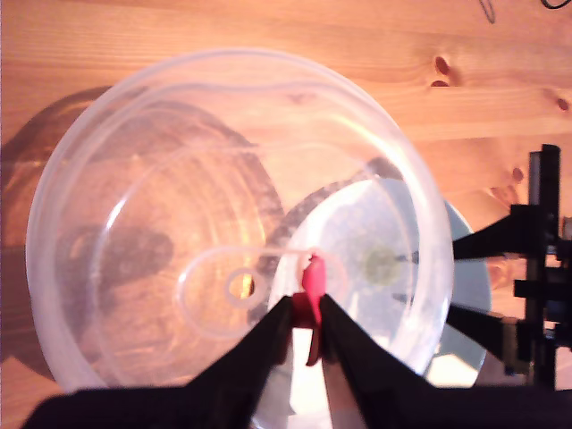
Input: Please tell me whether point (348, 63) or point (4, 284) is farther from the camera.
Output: point (348, 63)
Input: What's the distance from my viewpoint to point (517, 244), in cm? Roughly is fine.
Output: 23
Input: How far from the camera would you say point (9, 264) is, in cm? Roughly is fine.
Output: 22
